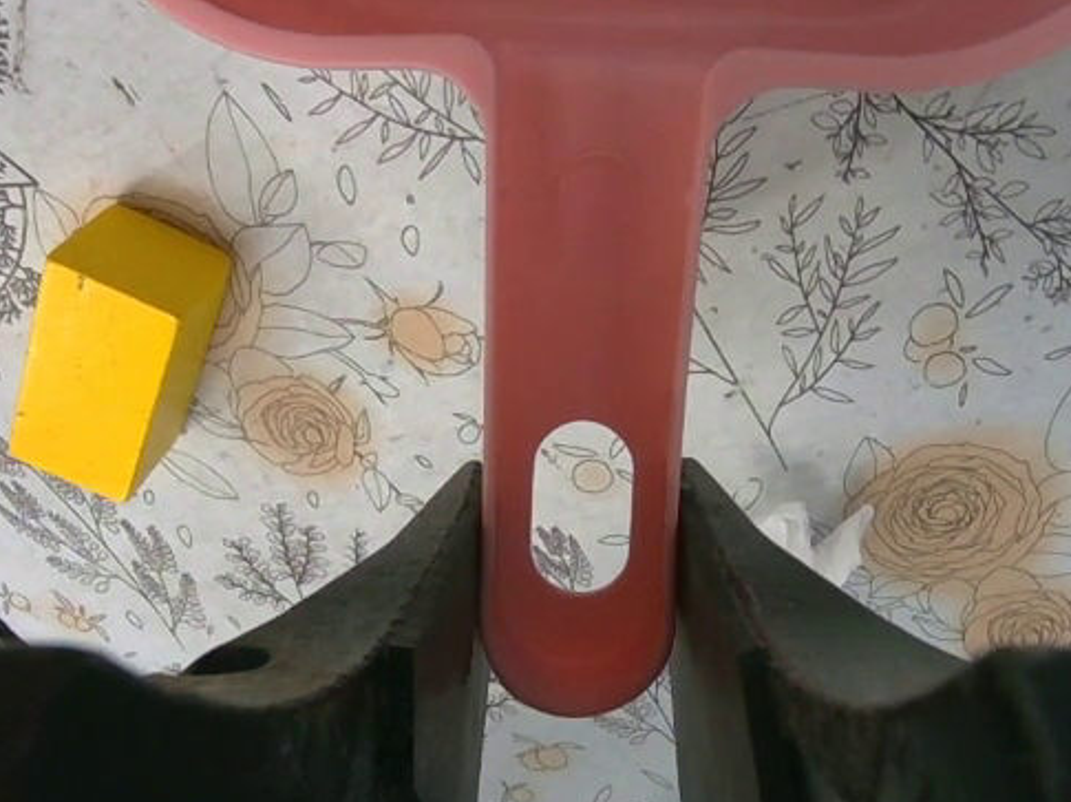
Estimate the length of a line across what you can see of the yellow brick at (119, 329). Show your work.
Physical size ≈ 5.5 cm
Endpoints: (70, 479), (156, 219)
Size in pixels = √((156 − 70)² + (479 − 219)²) = 274 px
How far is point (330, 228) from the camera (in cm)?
18.3
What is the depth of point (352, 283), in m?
0.190
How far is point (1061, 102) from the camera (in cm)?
16.0
